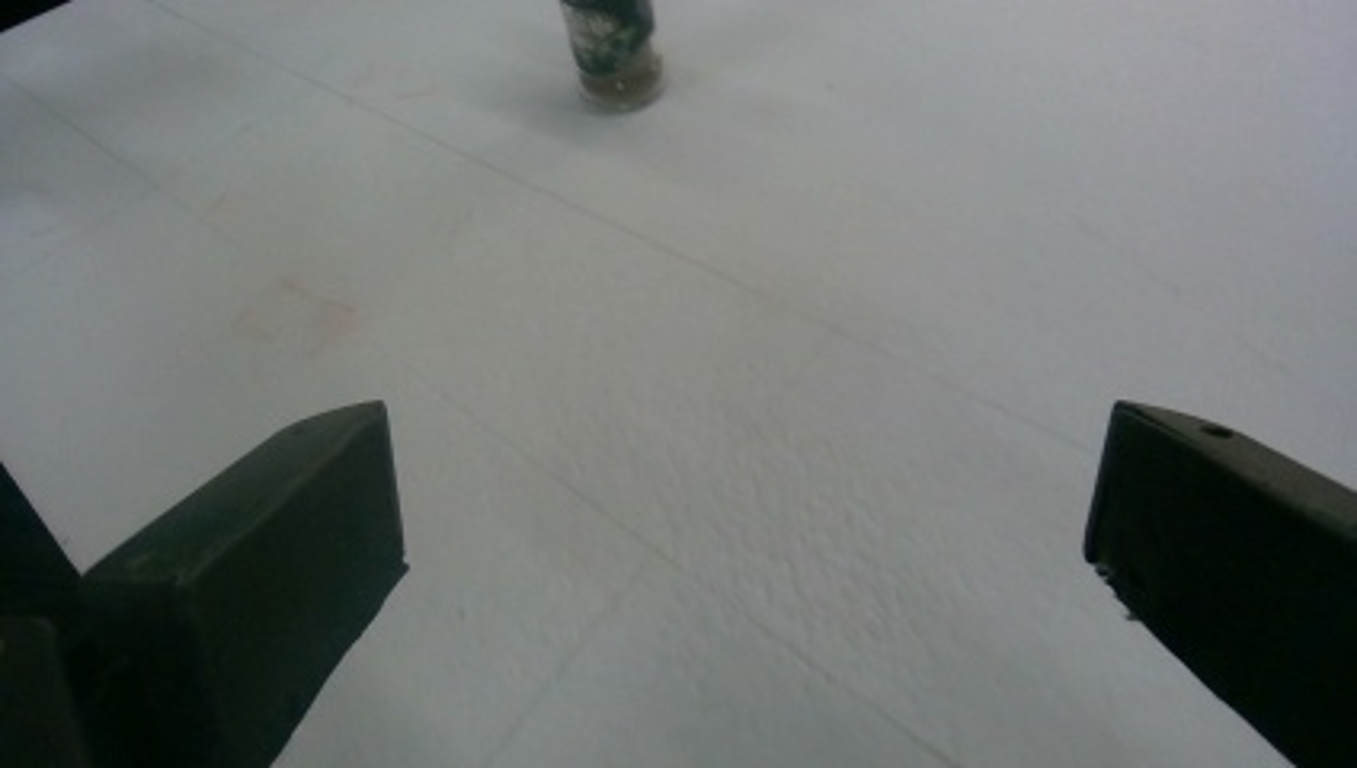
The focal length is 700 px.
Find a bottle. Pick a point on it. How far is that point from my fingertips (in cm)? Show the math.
Where the fingertips would meet: pixel (732, 424), depth ≈ 11.2 cm
Bottle: pixel (616, 72), depth ≈ 29.3 cm
Forward = object depth − fingertip depth = 29.3 − 11.2 = 18.1 cm
Right of the fingertips ≈ -3.5 cm
Down from the fingertips ≈ -13.8 cm
Straight-line distance = √(forward² + right² + down²) = √(18.1² + (-3.5)² + (-13.8)²) = 23.0 cm
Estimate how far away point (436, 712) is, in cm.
17.5
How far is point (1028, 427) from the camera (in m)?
0.20
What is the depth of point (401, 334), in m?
0.25
